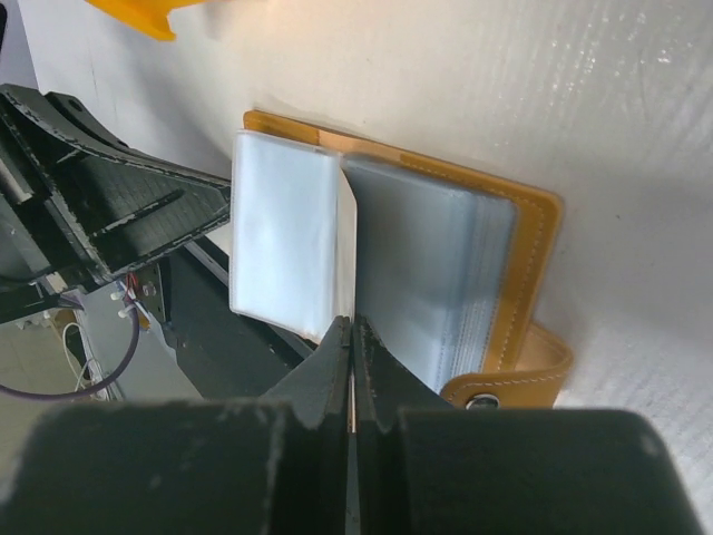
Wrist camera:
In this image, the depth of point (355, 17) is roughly 6.0 in.
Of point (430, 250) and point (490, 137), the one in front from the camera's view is point (490, 137).
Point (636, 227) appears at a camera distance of 4.3 in.
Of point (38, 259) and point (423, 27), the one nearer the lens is point (423, 27).
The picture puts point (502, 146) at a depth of 5.1 in.
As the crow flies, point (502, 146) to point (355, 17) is 2.9 in.
